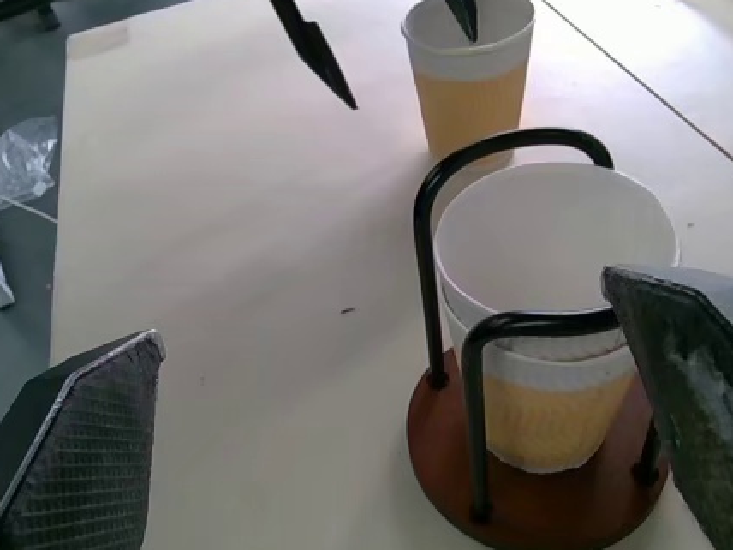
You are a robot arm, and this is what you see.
**Question:** Given the point at (528, 316) and the point at (408, 175), return the one farther from the camera.
**Answer:** The point at (408, 175) is the more distant one.

**Question:** How far is the point at (204, 348) from me, looking through this camera? Give it in centimeters.
**Answer:** Approximately 32.8 centimeters.

**Question:** So how far away from us is the point at (578, 484) in this picture? Give it in centimeters.
**Answer:** 25.4 centimeters.

**Question:** What depth does the camera see the point at (701, 100) at? Give it in centimeters.
**Answer:** 42.7 centimeters from the camera.

**Question:** What's the straight distance from the point at (578, 484) over to the point at (386, 444)? Give it in centimeters.
**Answer:** 7.4 centimeters

**Question:** need distance the point at (408, 175) to the point at (528, 316)
Give it in centimeters.
**Answer:** Approximately 23.7 centimeters.

**Question:** How far into the scene is the point at (211, 400), counting from the camera? Give it in centimeters.
**Answer:** It's about 30.3 centimeters away.

**Question:** So how far away from us is the point at (386, 444) in this picture? Give it in centimeters.
**Answer:** Roughly 27.4 centimeters.

